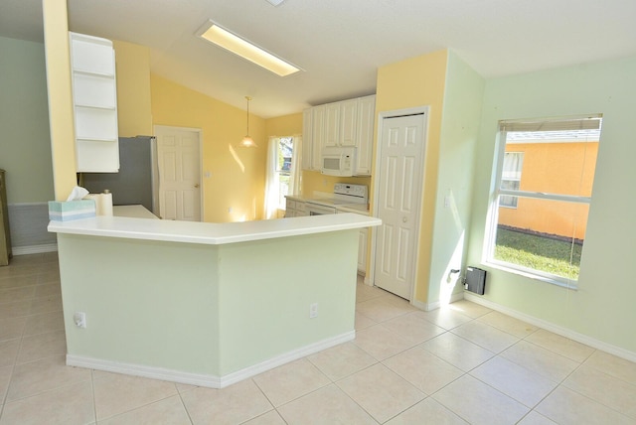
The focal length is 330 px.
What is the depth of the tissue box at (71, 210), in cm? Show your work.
Edge pixels: (48, 211), (95, 209)
True span ≈ 28.4 cm
Apparent span = √((95 − 48)² + (211 − 209)²) = 47 px
Depth = focal length × true span ÷ apparent span = 330 × 28.4 ÷ 47 = 199.4 cm
